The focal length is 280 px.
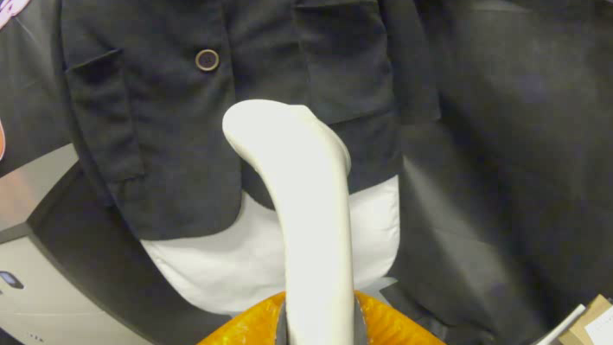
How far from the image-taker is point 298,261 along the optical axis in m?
0.120

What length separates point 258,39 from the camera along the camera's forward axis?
9.07 inches

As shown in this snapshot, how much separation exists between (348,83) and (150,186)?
0.226m

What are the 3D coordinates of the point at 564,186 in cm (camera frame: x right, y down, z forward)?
(47.1, 2.2, 34.4)

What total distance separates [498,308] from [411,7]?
92.3 centimetres

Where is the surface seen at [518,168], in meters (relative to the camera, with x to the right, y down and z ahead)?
(0.426, -0.016, 0.444)

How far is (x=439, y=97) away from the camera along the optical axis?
1.879 ft

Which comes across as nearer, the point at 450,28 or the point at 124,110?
the point at 124,110

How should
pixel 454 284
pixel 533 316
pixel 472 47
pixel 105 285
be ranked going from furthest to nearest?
pixel 454 284 → pixel 533 316 → pixel 472 47 → pixel 105 285

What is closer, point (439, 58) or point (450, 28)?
point (450, 28)

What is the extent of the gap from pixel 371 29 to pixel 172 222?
0.297m

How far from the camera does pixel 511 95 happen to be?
391 mm

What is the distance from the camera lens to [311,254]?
0.393 ft

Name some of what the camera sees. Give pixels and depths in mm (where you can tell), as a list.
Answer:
- larger patch pocket (342, 62): 255 mm
- jacket (250, 59): 238 mm
- white garment (250, 260): 295 mm
- garment steamer (306, 232)

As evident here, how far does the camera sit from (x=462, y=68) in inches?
18.55

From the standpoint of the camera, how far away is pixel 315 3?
0.736 feet

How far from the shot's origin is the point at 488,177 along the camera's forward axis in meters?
0.535

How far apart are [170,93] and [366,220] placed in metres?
0.274
